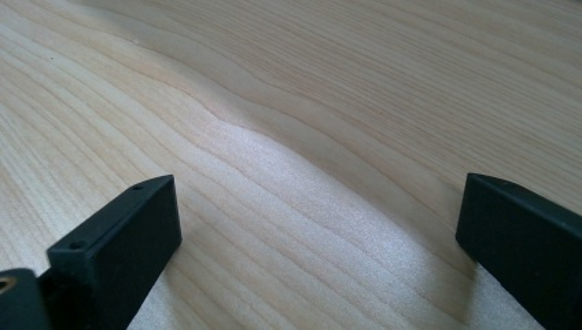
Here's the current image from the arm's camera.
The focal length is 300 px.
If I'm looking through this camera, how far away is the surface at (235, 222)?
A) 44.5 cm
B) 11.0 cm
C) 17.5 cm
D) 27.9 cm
B
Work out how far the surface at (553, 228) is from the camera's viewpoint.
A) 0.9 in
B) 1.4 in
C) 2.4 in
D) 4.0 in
C
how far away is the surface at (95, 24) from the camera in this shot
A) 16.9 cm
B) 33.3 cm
A
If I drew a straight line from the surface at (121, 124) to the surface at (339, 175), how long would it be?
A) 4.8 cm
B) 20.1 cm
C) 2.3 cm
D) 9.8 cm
D
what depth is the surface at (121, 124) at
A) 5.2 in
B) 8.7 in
A
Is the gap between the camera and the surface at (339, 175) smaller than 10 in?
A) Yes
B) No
A
